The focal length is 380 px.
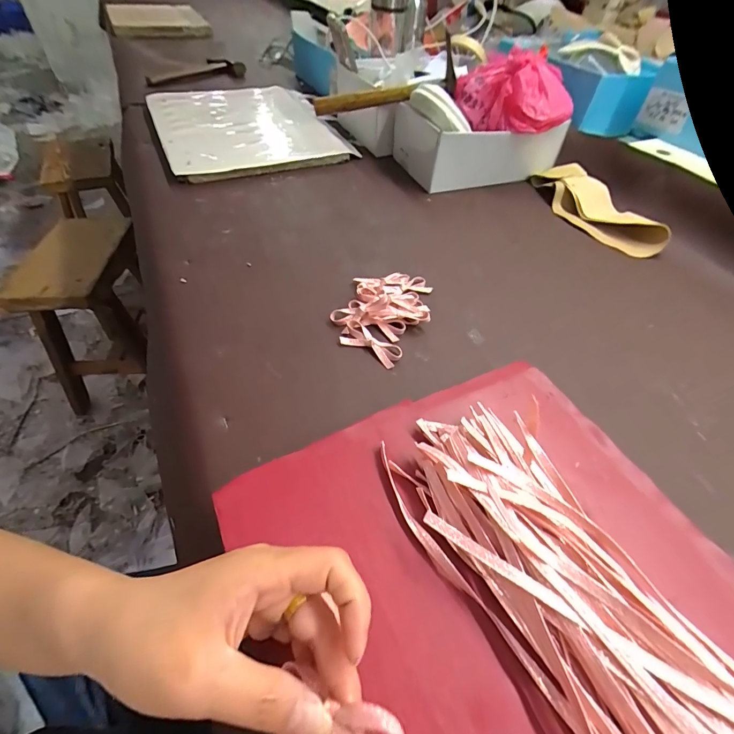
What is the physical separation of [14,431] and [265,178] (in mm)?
1108

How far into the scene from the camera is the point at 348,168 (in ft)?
2.220

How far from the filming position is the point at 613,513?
0.882ft

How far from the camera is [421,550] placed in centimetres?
24.3

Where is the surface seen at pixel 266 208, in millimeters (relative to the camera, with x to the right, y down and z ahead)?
(-147, -231, 550)

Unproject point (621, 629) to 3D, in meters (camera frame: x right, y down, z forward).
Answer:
(0.132, 0.136, 0.195)

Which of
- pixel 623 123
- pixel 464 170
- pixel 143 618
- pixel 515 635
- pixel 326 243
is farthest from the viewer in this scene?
pixel 623 123

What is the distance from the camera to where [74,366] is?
106.2cm

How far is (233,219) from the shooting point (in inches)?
21.41

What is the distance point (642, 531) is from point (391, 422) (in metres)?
0.191

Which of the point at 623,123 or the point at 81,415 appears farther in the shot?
the point at 81,415

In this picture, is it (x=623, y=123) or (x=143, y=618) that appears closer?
(x=143, y=618)

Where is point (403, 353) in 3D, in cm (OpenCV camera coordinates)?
(3.7, -1.3, 38.3)

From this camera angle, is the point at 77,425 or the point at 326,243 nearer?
the point at 326,243

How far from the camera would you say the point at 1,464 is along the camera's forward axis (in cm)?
104.4

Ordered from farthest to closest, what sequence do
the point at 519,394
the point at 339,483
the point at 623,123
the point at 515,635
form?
1. the point at 623,123
2. the point at 519,394
3. the point at 339,483
4. the point at 515,635

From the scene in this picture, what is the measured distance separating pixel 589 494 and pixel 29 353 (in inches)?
64.96

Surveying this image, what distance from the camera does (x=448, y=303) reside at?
445 millimetres

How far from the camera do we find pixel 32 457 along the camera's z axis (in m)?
1.054

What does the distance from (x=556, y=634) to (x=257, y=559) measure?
0.169 m

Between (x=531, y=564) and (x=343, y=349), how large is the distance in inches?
9.85

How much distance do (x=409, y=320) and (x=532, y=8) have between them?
0.864m

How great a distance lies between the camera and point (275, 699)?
0.493 feet
